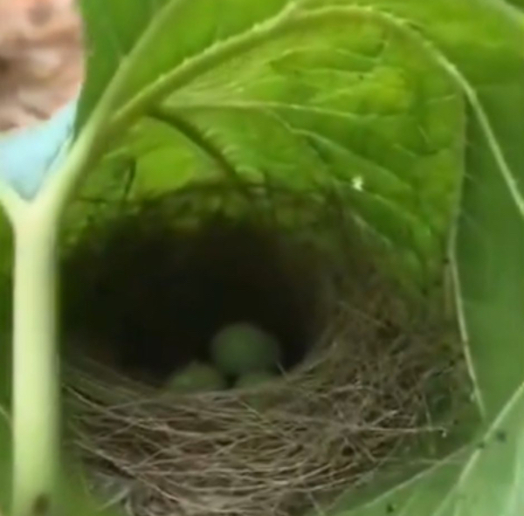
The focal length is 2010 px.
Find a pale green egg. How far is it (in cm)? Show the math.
Location: (244, 349)
Edges: (211, 347), (279, 352)
Size in pixels = sqrt((279 - 211)^2 + (352 - 347)^2) = 68 px
Real size: about 1.3 cm
Distance from the camera = focal length * real size / size in pixels = 2010 * 1.3 / 68 = 38.4 cm
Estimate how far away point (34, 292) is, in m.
0.318
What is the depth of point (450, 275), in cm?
35.4
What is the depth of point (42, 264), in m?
0.319
